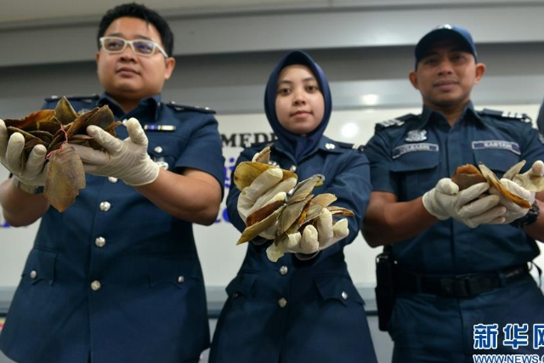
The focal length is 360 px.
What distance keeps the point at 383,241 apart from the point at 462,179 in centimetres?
38

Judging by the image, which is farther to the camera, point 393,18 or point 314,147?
point 393,18

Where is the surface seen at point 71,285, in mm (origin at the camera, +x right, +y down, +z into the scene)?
(-622, 322, 1122)

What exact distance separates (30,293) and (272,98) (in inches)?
40.9

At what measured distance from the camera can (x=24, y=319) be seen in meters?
1.12

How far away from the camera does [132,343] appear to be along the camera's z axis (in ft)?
3.54

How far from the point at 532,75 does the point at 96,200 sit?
291 centimetres

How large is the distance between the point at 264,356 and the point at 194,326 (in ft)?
0.88

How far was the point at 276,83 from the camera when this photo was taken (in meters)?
1.36

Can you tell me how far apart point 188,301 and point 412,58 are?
234 centimetres

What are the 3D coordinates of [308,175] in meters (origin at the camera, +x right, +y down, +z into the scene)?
(0.12, -0.02, 1.21)

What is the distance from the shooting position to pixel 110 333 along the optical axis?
1.08 meters

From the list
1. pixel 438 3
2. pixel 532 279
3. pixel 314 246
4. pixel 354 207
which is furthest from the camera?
pixel 438 3

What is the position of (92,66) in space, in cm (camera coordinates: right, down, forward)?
(-137, -88, 274)

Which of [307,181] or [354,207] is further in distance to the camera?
[354,207]

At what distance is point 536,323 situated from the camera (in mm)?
1196

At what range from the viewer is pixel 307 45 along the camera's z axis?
2.47 meters

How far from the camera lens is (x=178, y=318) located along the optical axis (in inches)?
44.7

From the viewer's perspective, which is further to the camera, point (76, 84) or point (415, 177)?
point (76, 84)

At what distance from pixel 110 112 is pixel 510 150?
1.39 meters

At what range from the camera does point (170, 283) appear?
1.16 meters

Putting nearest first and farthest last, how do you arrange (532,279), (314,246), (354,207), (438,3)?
(314,246)
(354,207)
(532,279)
(438,3)

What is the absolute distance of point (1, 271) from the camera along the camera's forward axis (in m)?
2.46
